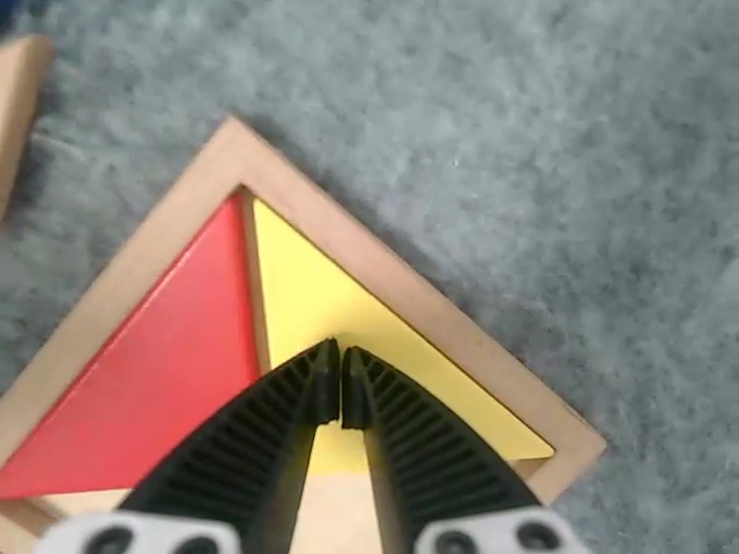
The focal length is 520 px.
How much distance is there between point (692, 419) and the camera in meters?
0.143

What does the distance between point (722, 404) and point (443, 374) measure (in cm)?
8.1

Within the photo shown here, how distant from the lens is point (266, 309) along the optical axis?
120mm

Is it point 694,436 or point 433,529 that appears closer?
point 433,529

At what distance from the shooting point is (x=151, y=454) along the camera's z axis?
12.7 centimetres

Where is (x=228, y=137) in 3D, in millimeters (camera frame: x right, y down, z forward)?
(-32, -30, 111)

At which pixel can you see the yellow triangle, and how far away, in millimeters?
(303, 296), 119 millimeters

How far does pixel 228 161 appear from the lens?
112mm

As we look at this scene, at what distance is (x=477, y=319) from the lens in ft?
0.434

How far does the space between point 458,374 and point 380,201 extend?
46 millimetres

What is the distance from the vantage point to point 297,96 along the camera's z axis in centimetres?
11.8

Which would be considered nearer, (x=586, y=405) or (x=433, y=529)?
(x=433, y=529)

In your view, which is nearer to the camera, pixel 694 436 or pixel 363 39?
pixel 363 39

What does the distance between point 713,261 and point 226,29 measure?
0.424ft

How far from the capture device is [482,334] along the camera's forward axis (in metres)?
0.123

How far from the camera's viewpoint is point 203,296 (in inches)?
4.63

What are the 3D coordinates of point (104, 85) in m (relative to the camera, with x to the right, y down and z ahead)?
(-0.061, -0.042, 0.115)
